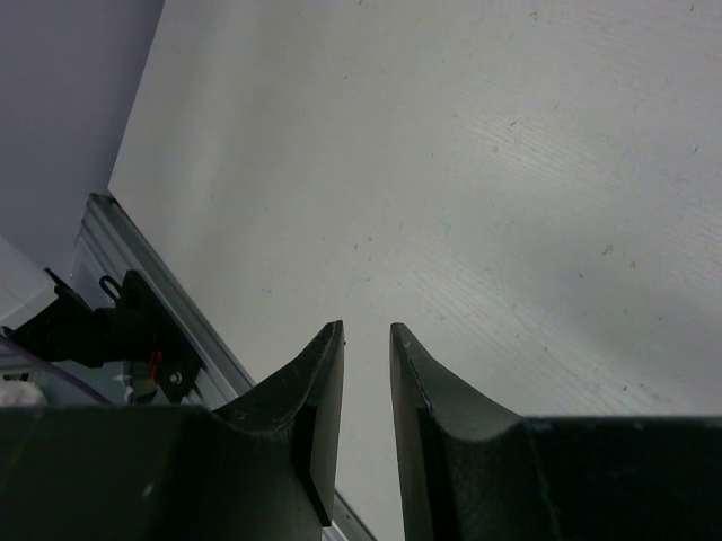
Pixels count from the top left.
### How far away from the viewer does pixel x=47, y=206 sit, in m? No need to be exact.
0.66 m

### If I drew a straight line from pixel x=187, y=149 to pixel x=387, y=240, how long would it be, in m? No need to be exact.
0.32 m

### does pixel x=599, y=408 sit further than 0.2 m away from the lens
yes

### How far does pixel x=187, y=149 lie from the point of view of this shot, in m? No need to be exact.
0.53 m

